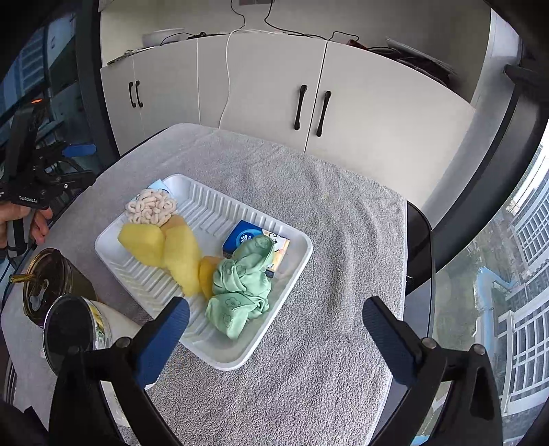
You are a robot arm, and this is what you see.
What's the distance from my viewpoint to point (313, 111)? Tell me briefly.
46.4cm.
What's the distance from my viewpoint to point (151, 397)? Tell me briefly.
15.6cm.
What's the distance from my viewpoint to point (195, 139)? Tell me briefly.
48.0cm.
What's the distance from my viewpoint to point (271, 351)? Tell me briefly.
21.3cm.
